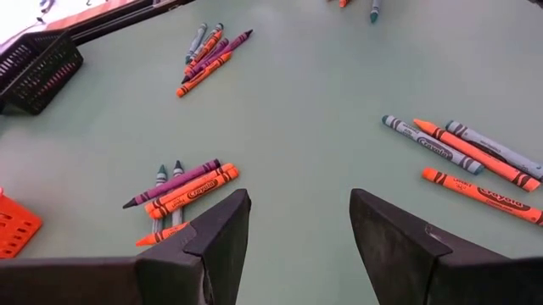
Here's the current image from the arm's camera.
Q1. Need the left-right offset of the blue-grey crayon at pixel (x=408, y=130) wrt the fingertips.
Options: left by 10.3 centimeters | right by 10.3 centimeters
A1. right by 10.3 centimeters

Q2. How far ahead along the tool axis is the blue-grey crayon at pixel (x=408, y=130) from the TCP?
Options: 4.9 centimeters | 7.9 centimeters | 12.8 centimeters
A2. 12.8 centimeters

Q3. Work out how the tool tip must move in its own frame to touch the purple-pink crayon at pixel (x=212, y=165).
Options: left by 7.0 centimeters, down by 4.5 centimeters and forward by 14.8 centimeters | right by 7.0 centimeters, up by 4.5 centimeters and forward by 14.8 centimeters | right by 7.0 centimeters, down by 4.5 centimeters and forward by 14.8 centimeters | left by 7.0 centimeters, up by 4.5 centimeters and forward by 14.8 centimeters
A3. left by 7.0 centimeters, down by 4.5 centimeters and forward by 14.8 centimeters

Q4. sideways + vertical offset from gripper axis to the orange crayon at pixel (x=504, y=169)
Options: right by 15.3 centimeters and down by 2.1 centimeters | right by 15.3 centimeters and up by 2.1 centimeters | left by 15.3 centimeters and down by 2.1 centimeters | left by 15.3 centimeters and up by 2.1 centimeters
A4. right by 15.3 centimeters and down by 2.1 centimeters

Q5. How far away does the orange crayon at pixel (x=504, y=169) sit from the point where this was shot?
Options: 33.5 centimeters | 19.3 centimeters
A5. 19.3 centimeters

